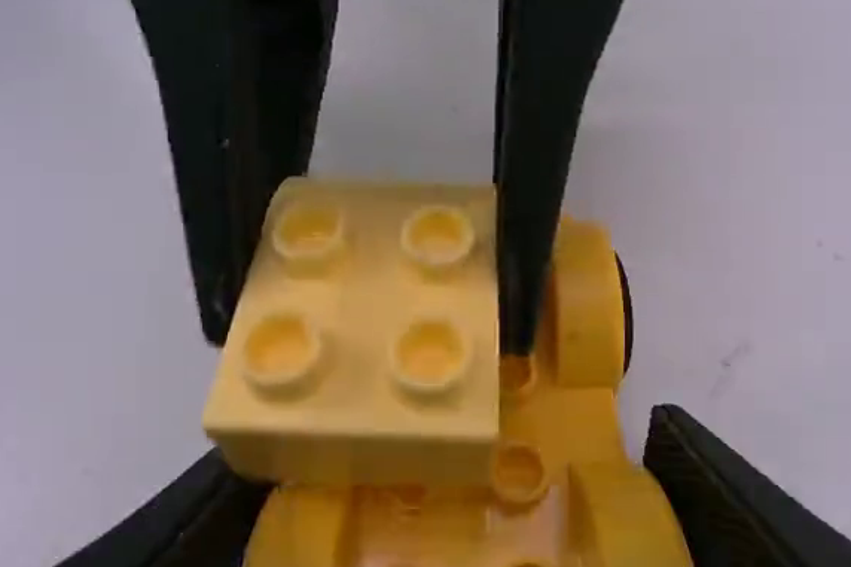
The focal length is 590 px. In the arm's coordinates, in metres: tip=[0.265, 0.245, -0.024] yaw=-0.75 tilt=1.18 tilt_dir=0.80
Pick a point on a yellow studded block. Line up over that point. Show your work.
Yellow studded block: pixel (357, 378)
Where the gripper would land: (474, 444)
Error right in the image ~ -0.014 m
Error up in the image ~ -0.005 m, ignoring height (the point only appears above the landing spot because of the viewpoint)
Image right, in the arm's axes = (cos(yaw), sin(yaw)) = (cos(-0.75), sin(-0.75)) = (0.732, -0.682)
Image up, in the arm's axes = (-sin(yaw), cos(yaw)) = (0.682, 0.732)
Move = error right * image right + error up * image up = -0.014 * (0.732, -0.682) + (-0.005) * (0.682, 0.732) = (-0.014, 0.006) m
New position = tip + move = (0.265, 0.245) + (-0.014, 0.006) = (0.251, 0.251) m
Distance to move = sqrt((-0.014)**2 + 0.006**2) = 0.015 m
Lined up already (within 0.02 m)? 0.015 < 0.02, so yes
